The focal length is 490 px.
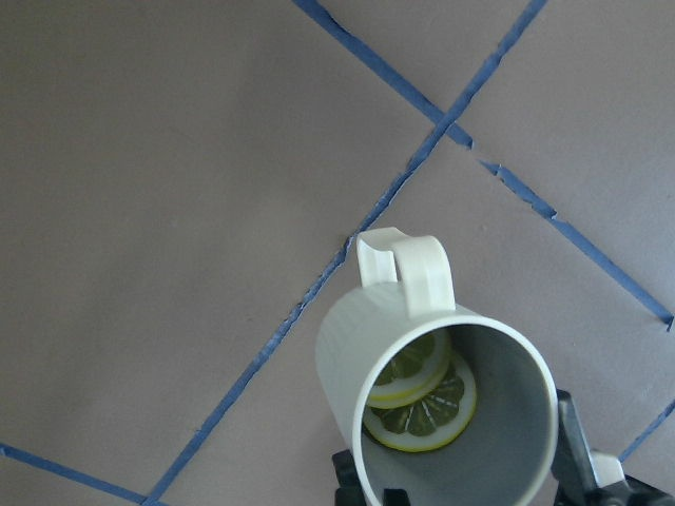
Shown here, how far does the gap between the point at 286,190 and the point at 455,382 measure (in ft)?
0.600

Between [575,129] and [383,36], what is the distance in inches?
6.55

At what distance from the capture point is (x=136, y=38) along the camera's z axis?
300 millimetres

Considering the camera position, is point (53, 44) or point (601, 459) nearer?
point (601, 459)

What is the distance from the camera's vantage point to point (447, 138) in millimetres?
359

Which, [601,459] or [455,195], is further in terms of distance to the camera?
[455,195]

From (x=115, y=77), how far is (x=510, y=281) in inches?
13.06

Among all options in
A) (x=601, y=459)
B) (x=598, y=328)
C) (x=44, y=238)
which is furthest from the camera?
(x=598, y=328)

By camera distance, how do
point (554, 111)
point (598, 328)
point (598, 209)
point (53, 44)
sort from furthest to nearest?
point (598, 328)
point (598, 209)
point (554, 111)
point (53, 44)

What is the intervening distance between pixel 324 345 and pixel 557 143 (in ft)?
0.860

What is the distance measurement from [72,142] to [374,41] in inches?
8.17

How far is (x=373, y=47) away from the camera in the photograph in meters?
0.327

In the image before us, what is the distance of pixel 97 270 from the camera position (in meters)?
0.345

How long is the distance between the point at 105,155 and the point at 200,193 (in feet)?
0.210

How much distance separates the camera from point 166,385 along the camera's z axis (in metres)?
0.387

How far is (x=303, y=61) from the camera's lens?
322 millimetres

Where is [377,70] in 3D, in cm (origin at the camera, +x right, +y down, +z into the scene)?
(2.6, -12.6, 33.3)

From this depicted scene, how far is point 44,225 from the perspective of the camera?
0.328 m

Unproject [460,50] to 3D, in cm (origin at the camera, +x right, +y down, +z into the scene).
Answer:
(8.4, -14.2, 33.8)

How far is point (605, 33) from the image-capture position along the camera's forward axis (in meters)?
0.352

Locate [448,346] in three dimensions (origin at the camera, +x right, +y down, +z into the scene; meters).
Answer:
(0.053, 0.044, 0.236)

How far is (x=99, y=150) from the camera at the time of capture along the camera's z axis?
0.318 meters

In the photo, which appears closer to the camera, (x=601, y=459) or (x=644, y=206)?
(x=601, y=459)
